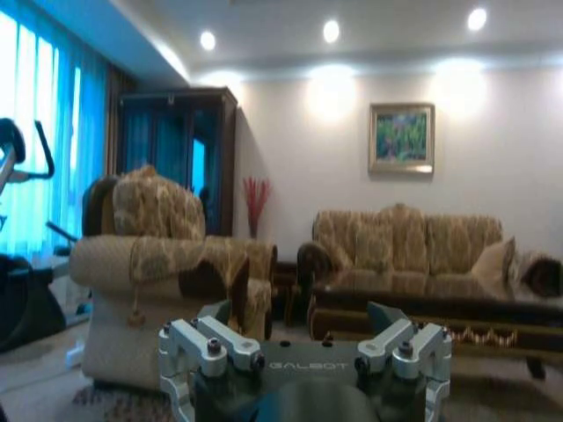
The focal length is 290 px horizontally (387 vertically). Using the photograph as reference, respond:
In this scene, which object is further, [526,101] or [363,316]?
[526,101]

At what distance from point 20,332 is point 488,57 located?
517.5 centimetres

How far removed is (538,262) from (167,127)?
415.9 centimetres

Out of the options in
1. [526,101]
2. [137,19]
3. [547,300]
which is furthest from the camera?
[526,101]

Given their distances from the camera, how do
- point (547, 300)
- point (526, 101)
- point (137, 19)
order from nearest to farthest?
point (547, 300)
point (137, 19)
point (526, 101)

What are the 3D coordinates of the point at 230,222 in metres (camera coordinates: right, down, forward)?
(-0.747, 0.126, 3.904)

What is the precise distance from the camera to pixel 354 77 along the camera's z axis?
3790 mm

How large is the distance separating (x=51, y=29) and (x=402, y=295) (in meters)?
4.08

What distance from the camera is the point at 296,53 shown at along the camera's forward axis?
3.83 meters

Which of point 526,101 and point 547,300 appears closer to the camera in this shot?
point 547,300

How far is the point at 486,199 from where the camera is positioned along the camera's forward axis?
341.6cm

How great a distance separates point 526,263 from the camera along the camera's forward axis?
97.87 inches

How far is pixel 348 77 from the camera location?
3802 mm

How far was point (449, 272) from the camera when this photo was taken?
10.117ft

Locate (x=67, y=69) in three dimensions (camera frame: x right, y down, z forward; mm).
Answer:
(-2594, -1249, 3366)

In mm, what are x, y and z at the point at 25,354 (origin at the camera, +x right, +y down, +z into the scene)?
(-1867, 781, 2023)

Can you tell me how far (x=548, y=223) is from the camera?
328.2 cm

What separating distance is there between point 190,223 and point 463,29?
133.40 inches

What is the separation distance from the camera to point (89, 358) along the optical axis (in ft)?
5.37

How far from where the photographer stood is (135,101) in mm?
3786

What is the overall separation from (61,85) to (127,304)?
2826 mm

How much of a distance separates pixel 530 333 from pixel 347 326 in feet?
3.02

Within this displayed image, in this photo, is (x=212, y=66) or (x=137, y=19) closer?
(x=137, y=19)
